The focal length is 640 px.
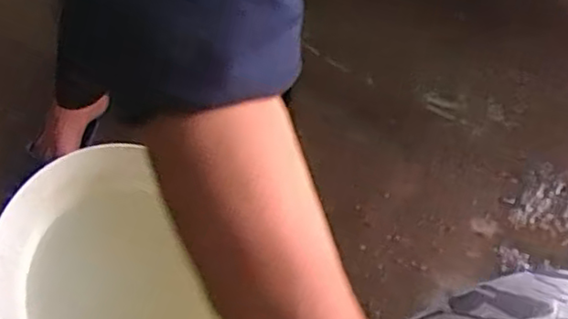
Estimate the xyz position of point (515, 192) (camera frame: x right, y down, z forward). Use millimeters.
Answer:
(415, 59, 1220)

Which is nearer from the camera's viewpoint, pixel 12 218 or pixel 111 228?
pixel 12 218

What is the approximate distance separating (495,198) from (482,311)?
2.746ft

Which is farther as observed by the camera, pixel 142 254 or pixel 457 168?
pixel 457 168

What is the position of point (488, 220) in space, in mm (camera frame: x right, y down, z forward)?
(359, 108, 1188)

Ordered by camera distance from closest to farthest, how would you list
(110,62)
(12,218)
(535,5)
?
(12,218), (110,62), (535,5)

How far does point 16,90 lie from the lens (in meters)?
1.188

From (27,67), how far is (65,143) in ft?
1.014

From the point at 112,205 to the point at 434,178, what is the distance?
0.591 m

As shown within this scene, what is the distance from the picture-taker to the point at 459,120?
1263 mm

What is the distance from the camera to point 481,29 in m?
1.340

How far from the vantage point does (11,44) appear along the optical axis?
1237mm

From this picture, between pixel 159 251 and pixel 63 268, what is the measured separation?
150 mm

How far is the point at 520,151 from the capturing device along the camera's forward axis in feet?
4.104

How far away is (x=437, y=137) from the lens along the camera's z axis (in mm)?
1245

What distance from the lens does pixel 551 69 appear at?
133.1 cm

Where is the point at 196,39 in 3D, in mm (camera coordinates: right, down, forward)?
(-39, -53, 279)

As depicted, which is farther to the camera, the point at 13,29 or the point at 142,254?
the point at 13,29

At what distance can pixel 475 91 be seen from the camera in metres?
1.287

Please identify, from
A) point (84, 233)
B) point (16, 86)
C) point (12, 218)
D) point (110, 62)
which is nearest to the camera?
point (12, 218)

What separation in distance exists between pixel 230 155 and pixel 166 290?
725 mm

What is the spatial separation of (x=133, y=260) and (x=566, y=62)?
3.093ft

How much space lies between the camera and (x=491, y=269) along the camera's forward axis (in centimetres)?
115.6
